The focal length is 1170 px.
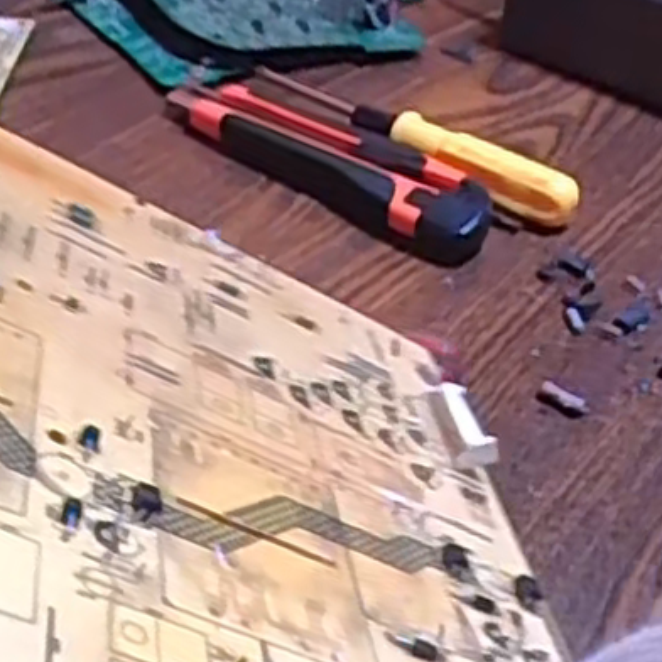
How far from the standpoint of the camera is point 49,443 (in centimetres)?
20.1

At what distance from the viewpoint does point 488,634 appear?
238 mm

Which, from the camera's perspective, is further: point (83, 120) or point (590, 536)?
point (83, 120)

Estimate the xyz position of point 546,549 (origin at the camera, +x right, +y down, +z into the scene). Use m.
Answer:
(0.061, 0.062, 0.331)

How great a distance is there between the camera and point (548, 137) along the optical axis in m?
0.52

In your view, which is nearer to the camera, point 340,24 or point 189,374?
point 189,374

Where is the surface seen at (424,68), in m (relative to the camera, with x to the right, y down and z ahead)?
(0.045, -0.125, 0.571)

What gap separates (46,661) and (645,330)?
303 mm

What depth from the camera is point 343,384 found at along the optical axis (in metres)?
0.30

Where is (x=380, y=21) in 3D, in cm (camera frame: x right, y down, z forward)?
(2.4, -14.9, 57.7)

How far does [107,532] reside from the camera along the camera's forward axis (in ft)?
0.62

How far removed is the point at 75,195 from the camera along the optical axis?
0.30m

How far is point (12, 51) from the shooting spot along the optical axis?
540 millimetres

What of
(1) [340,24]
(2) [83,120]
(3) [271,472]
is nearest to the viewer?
(3) [271,472]

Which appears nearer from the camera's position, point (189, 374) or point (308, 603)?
point (308, 603)

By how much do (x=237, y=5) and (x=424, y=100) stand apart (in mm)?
103

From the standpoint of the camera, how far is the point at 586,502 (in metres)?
0.35

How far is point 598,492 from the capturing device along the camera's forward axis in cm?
35.0

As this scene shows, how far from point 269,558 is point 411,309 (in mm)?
210

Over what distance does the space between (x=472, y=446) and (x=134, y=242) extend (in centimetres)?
10.1

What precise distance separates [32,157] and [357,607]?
154 mm

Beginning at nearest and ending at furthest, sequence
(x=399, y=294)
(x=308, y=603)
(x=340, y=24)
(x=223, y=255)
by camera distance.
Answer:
(x=308, y=603) < (x=223, y=255) < (x=399, y=294) < (x=340, y=24)

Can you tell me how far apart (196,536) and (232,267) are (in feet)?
0.42
